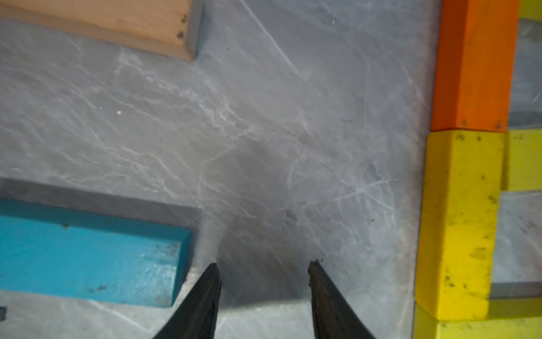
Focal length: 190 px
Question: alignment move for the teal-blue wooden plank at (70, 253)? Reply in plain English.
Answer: Lining up the fingers on the teal-blue wooden plank at (70, 253) means moving them 82 mm to the left and 22 mm up.

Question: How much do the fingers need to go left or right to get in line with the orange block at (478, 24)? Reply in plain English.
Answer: The side offset from the fingertips to the orange block at (478, 24) works out to 102 mm to the right.

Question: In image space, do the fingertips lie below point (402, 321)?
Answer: No.

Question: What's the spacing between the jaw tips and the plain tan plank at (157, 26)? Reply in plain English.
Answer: The separation between the fingertips and the plain tan plank at (157, 26) measures 114 mm.

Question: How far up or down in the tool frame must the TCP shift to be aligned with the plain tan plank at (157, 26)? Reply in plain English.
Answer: In the gripper frame, the vertical correction needed to align with the plain tan plank at (157, 26) is 101 mm up.

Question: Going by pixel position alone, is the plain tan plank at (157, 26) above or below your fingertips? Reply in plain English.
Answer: In the 2D image, the plain tan plank at (157, 26) is above the fingertips.

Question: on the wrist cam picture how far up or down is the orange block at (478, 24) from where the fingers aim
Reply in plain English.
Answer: In the wrist view, the vertical jog that puts the tool tip in line with the orange block at (478, 24) is 104 mm up.

